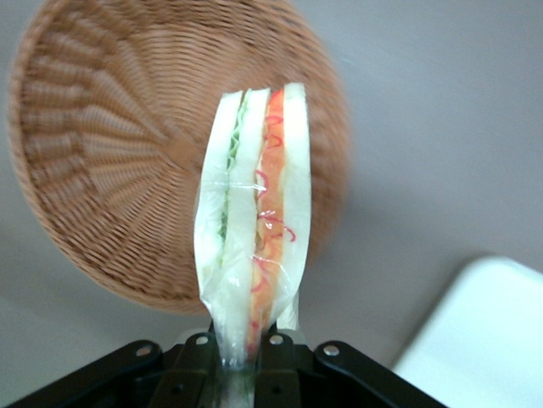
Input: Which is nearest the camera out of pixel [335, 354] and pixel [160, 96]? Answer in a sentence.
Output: Between pixel [335, 354] and pixel [160, 96], the one closer to the camera is pixel [335, 354].
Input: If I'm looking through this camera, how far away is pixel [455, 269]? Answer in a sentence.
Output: From the viewpoint of this photo, pixel [455, 269] is 0.318 m away.
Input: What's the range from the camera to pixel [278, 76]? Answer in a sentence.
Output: The distance between the lens and pixel [278, 76] is 0.275 m.
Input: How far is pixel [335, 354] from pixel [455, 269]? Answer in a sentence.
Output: The actual distance between pixel [335, 354] and pixel [455, 269] is close to 0.264 m.
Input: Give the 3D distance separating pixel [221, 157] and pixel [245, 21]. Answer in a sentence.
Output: The vector from pixel [221, 157] to pixel [245, 21] has a length of 0.156 m.
